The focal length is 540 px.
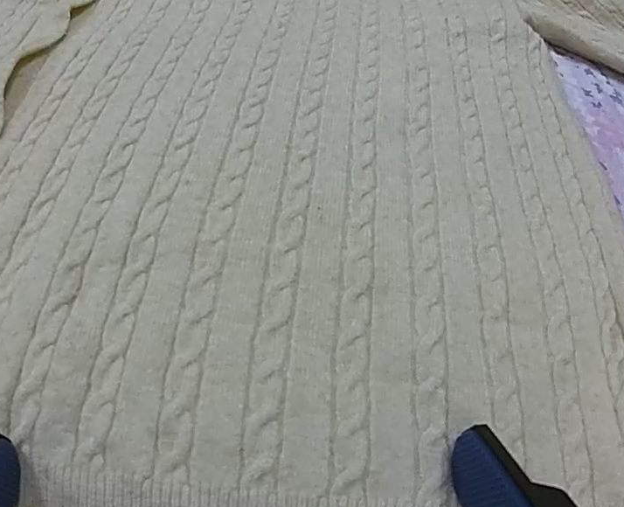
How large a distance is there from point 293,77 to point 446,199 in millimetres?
72

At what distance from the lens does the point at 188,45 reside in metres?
0.195

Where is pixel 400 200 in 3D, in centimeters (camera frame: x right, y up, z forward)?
(2.6, 1.6, 15.5)

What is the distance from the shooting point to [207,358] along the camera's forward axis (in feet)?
0.385

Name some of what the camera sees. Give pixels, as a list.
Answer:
- cream cable-knit cardigan (240, 211)

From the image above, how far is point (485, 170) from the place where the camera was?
0.169 meters

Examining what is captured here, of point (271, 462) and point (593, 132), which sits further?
point (593, 132)

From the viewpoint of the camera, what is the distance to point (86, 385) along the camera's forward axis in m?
0.109

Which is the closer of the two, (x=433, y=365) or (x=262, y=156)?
(x=433, y=365)

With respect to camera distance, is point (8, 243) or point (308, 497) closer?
point (308, 497)

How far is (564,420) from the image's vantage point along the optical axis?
0.385ft

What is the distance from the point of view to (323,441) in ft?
0.359

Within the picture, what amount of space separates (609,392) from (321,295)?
8.1cm

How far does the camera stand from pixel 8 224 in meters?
0.133

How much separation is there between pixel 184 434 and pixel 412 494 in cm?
5.1

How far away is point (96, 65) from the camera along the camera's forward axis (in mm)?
183

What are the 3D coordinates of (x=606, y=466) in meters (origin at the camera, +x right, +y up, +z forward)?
(0.074, -0.049, 0.109)

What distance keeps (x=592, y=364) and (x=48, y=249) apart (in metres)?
0.148
